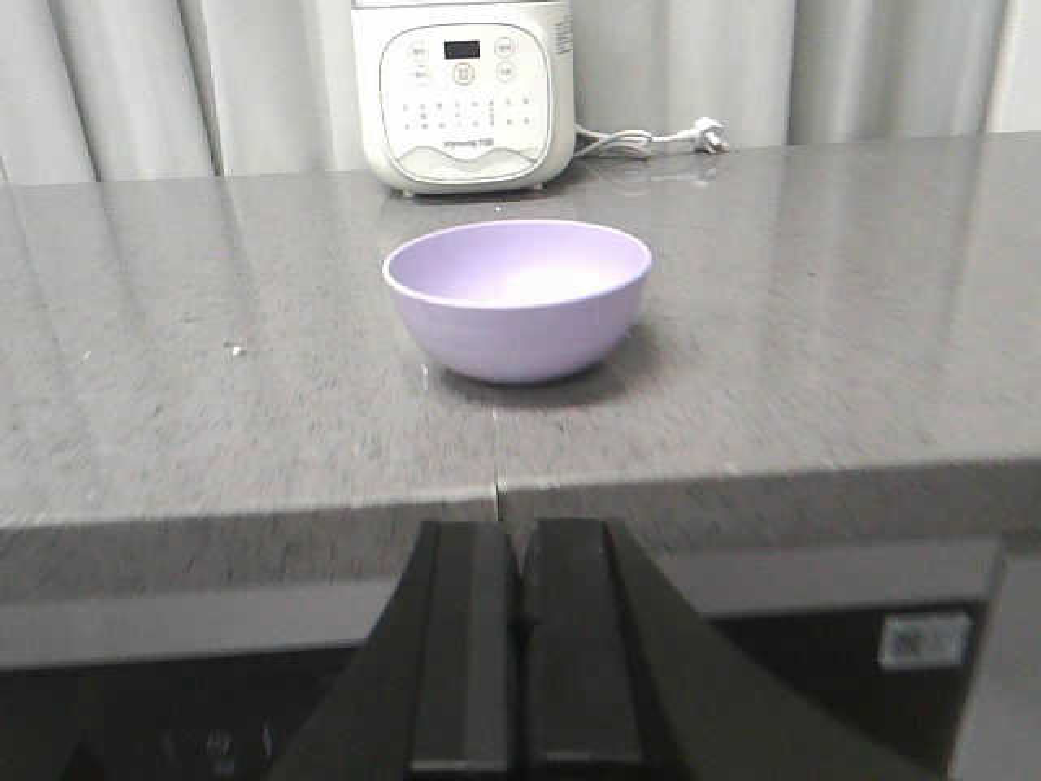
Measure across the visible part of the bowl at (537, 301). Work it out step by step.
Actual size ≈ 11.4 cm
Edge pixels: (394, 301), (638, 301)
Size in the image = 638 − 394 = 244 px
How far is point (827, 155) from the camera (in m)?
0.86
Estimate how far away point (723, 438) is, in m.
0.35
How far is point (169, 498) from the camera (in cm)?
33.0
